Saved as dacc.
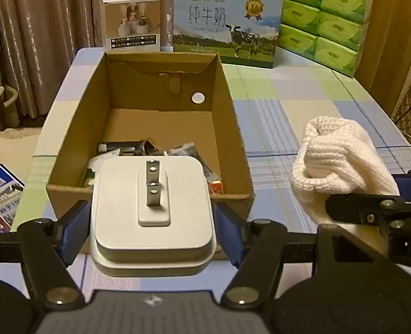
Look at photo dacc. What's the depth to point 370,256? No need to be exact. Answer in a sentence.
Point 370,256 lies at roughly 8 cm from the camera.
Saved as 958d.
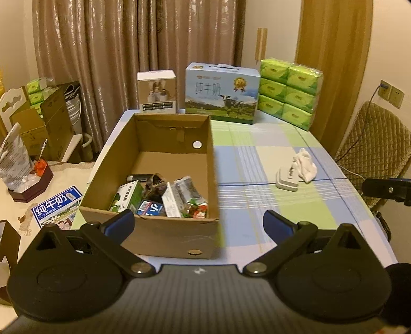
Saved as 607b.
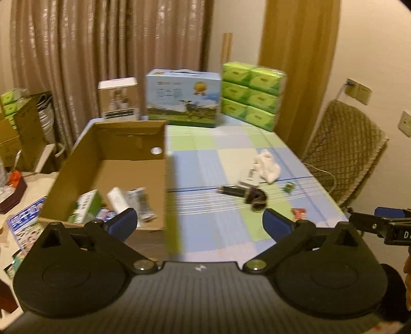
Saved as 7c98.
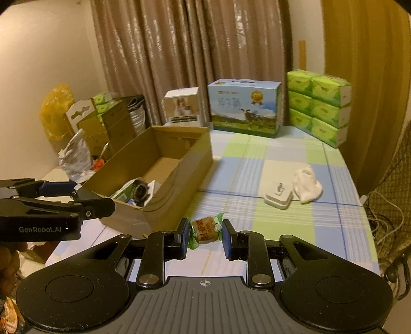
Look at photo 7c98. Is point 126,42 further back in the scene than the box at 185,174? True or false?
true
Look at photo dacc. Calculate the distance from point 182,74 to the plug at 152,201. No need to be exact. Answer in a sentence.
The vector from point 182,74 to the plug at 152,201 has a length of 46 cm.
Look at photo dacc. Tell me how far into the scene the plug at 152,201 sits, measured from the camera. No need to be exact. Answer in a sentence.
The distance from the camera to the plug at 152,201 comes out to 14 cm.
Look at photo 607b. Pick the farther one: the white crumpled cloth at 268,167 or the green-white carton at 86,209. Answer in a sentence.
As for the white crumpled cloth at 268,167 and the green-white carton at 86,209, the farther away is the white crumpled cloth.
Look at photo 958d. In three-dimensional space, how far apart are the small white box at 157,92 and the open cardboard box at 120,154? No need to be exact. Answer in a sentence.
The small white box at 157,92 and the open cardboard box at 120,154 sit about 31 cm from each other.
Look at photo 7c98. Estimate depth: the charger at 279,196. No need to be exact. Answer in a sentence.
The camera is separated from the charger at 279,196 by 44 cm.
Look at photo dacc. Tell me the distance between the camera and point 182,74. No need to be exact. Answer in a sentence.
The camera sees point 182,74 at a depth of 56 cm.
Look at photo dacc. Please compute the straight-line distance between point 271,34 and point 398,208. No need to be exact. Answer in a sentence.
The distance from point 271,34 to point 398,208 is 69 cm.
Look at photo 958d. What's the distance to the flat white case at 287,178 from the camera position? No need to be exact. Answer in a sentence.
The flat white case at 287,178 appears at a camera distance of 49 cm.
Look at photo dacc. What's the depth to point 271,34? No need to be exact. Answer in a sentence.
The distance between the lens and point 271,34 is 72 cm.
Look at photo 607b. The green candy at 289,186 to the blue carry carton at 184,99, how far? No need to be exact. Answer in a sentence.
The straight-line distance between the green candy at 289,186 and the blue carry carton at 184,99 is 48 cm.
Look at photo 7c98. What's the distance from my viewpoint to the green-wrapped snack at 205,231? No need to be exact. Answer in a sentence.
The green-wrapped snack at 205,231 sits 13 cm from the camera.
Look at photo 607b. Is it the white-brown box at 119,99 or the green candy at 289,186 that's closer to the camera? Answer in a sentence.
Between the white-brown box at 119,99 and the green candy at 289,186, the one more in the foreground is the green candy.
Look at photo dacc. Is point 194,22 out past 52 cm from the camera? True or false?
true
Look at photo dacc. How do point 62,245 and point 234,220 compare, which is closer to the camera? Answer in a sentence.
Between point 234,220 and point 62,245, the nearer to the camera turns out to be point 62,245.
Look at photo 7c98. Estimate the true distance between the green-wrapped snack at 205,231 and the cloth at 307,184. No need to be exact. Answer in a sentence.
The actual distance between the green-wrapped snack at 205,231 and the cloth at 307,184 is close to 41 cm.
